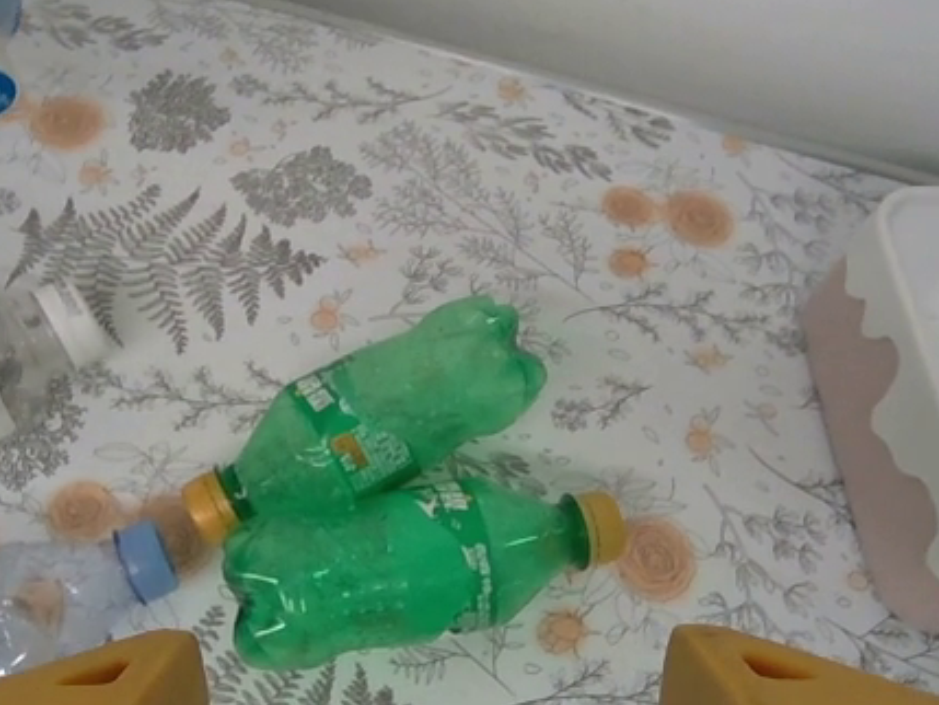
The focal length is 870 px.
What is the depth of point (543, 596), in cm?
37.9
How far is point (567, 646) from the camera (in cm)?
37.0
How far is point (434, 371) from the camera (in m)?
0.361
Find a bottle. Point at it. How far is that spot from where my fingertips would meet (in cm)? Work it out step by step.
Where the fingertips would meet: at (434, 671), depth ≈ 9.4 cm
Bottle: at (419, 565), depth ≈ 32.2 cm
Ahead = object depth - fingertip depth = 32.2 - 9.4 = 22.8 cm
Right of the fingertips ≈ -0.4 cm
Down from the fingertips ≈ 4.4 cm
Distance = √(ahead² + right² + down²) = √(22.8² + (-0.4)² + 4.4²) = 23.2 cm
